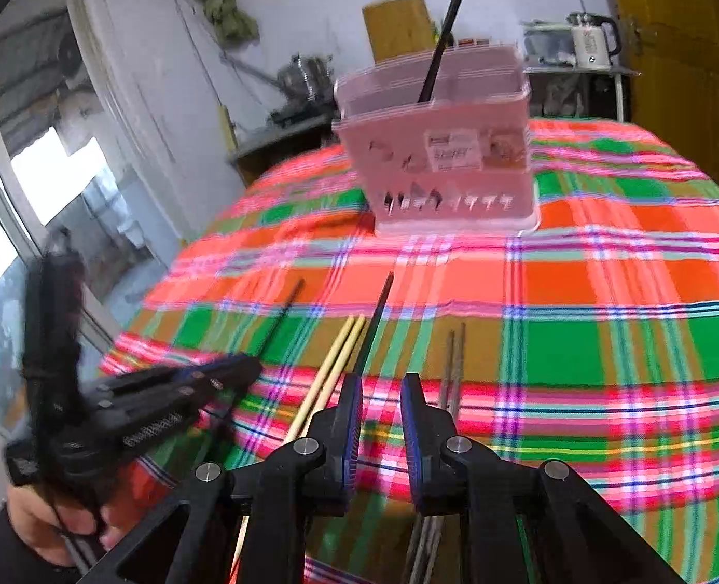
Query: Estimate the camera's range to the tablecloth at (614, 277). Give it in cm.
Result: 15.7
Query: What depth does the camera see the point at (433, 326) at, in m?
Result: 0.189
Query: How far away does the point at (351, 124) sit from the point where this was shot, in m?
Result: 0.213
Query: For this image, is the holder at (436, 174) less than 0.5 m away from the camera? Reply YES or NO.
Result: YES
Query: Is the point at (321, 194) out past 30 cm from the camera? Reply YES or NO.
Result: YES
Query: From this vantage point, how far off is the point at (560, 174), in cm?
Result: 25.8
